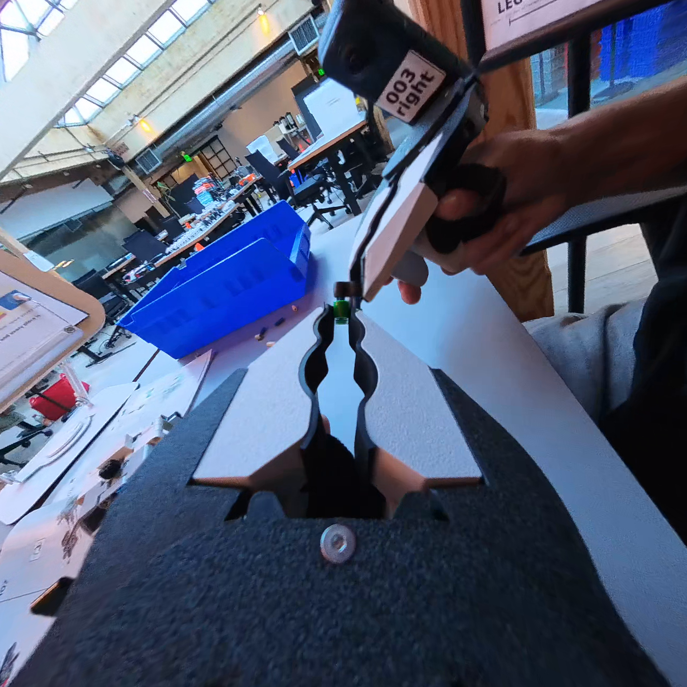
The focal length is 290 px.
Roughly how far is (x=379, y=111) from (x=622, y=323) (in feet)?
16.652

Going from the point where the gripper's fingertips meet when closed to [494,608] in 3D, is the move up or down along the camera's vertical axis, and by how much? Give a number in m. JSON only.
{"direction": "down", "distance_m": 0.054}

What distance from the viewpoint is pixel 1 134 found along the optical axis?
424.6cm

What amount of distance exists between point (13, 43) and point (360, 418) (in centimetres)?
759.2

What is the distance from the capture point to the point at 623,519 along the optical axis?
4.69 inches

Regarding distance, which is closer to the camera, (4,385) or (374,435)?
(374,435)

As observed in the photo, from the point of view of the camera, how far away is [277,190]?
2998 millimetres

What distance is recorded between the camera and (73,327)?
16.53 inches

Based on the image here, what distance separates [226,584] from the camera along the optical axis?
0.045m

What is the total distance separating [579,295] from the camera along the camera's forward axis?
61.0 centimetres

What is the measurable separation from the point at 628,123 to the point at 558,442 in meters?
0.217

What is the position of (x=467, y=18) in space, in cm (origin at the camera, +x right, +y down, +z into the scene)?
(17.3, -45.3, 40.2)

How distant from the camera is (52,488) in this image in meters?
0.389

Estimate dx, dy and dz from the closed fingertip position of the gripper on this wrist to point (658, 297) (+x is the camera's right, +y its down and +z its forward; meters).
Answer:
(0.259, -0.023, 0.084)

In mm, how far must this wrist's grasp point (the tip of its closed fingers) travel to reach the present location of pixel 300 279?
281

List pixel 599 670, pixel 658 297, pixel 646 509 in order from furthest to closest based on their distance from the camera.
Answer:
pixel 658 297, pixel 646 509, pixel 599 670

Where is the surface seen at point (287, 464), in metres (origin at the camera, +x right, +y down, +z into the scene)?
(-0.013, 0.028, 0.067)

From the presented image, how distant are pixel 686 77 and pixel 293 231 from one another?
494 millimetres

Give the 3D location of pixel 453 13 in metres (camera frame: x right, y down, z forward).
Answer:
(0.191, -0.576, 0.502)

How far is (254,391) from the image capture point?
0.087m

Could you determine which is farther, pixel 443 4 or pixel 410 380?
pixel 443 4

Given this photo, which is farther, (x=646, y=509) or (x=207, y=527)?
(x=646, y=509)

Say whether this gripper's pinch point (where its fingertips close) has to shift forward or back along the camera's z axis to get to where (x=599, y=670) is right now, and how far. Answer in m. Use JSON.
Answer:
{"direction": "back", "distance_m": 0.115}

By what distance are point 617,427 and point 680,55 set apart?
136.12 inches

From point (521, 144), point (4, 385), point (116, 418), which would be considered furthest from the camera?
point (116, 418)

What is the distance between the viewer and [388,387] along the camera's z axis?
8.9 centimetres

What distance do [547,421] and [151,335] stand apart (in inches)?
20.44
